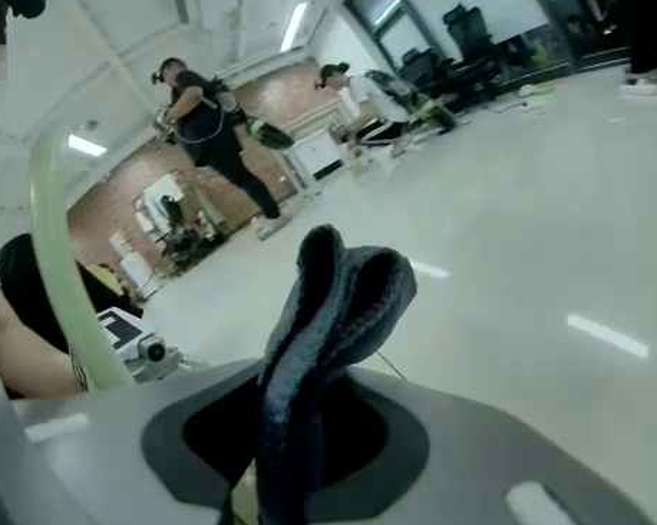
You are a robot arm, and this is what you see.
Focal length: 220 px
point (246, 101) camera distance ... 3.51 m.
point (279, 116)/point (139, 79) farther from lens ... Point (279, 116).
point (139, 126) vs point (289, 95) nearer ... Point (139, 126).
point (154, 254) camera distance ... 3.18 m.
